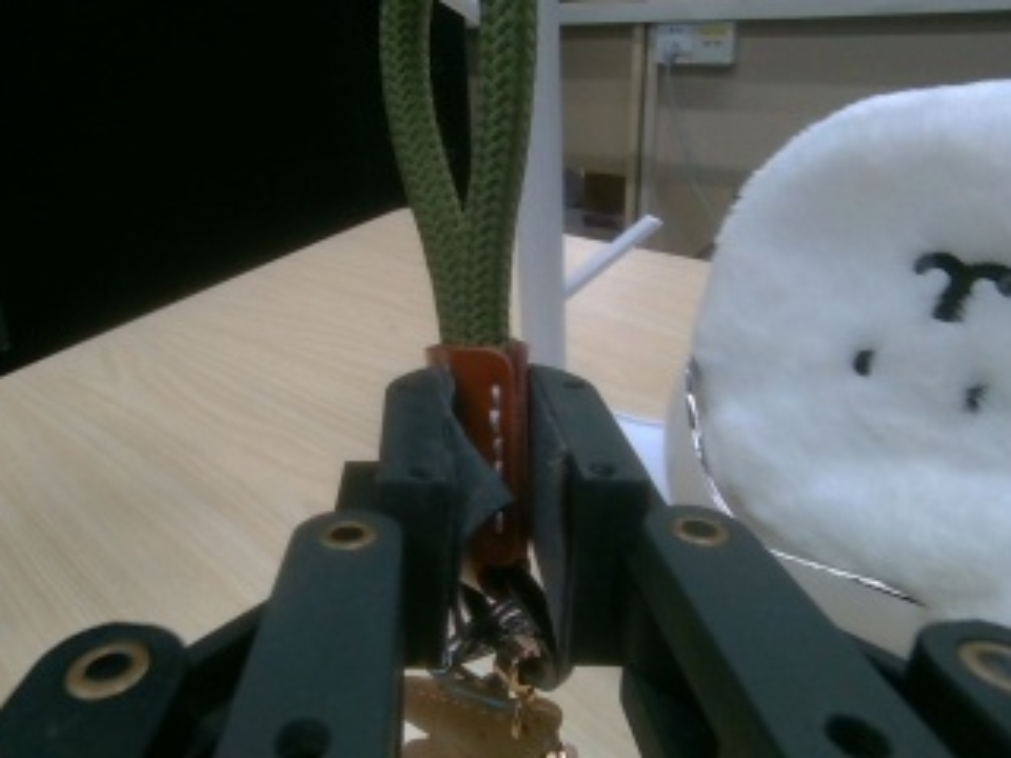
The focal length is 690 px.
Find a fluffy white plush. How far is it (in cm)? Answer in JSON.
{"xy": [898, 386], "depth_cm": 17.8}
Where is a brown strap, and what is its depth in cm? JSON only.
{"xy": [484, 371], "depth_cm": 9.5}
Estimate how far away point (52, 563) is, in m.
0.309
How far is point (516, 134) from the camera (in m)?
0.090
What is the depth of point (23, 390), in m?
0.450
